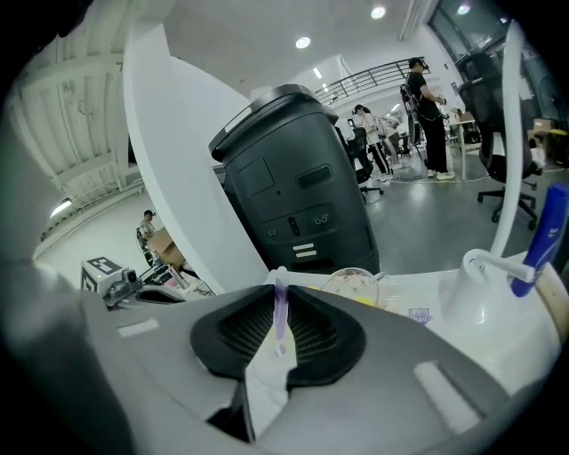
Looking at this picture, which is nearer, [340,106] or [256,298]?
[256,298]

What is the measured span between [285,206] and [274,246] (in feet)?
0.729

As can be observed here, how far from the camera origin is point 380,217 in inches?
53.20

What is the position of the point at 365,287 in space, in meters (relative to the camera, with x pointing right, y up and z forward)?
(0.139, -0.109, 0.194)

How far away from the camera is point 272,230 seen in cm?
61.4

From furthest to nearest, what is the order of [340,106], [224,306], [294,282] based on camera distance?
[340,106] > [294,282] > [224,306]

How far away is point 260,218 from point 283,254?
208 mm

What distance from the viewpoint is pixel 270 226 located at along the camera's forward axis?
23.88 inches

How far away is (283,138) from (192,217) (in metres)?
0.427

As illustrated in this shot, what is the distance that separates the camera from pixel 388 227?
1.160 meters

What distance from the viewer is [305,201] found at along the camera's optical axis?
0.499 metres

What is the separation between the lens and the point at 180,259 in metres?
1.295

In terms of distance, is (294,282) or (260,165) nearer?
(294,282)

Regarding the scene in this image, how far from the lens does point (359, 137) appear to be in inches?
54.58

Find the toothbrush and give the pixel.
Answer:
(280,313)

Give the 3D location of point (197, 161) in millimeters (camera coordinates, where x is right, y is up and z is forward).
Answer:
(-352, 254, 468)

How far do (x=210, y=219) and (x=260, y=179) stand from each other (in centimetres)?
25.1

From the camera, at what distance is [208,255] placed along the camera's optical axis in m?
0.450
